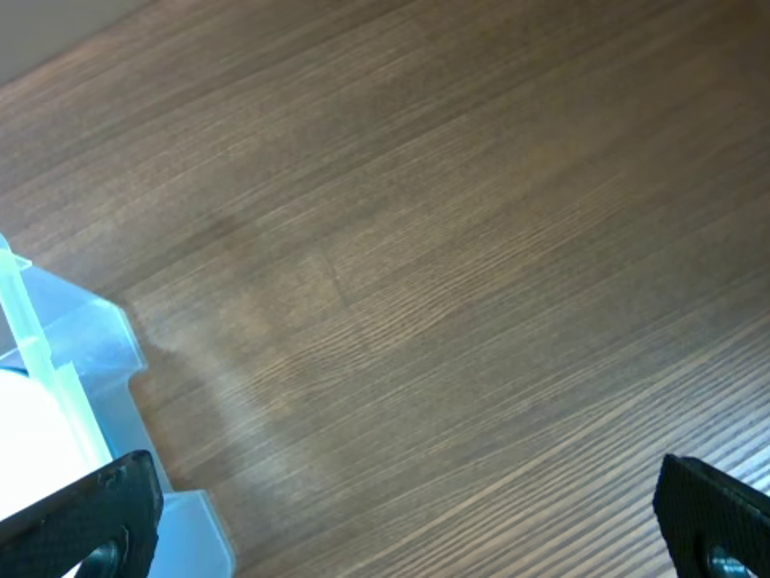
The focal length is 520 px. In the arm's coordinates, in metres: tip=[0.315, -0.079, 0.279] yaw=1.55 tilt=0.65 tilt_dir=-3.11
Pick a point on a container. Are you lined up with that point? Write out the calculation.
Container: at (42, 342)
Where the gripper would land if lowered vertically: (436, 423)
Offset right in the picture ≈ -0.210 m
Offset up in the picture ≈ 0.043 m
Picture right, in the arm's axes = (cos(yaw), sin(yaw)) = (cos(1.55), sin(1.55)) = (0.021, 1.000)
Picture up, in the arm's axes = (-sin(yaw), cos(yaw)) = (-1.000, 0.021)
Move = offset right × picture right + offset up × picture up = -0.210 × (0.021, 1.000) + 0.043 × (-1.000, 0.021) = (-0.047, -0.209) m
Goal = tip + move = (0.315, -0.079) + (-0.047, -0.209) = (0.268, -0.288) m
Length of the move = √((-0.047)² + (-0.209)²) = 0.214 m
Lined up (within 0.02 m)? 0.214 ≥ 0.02, so no
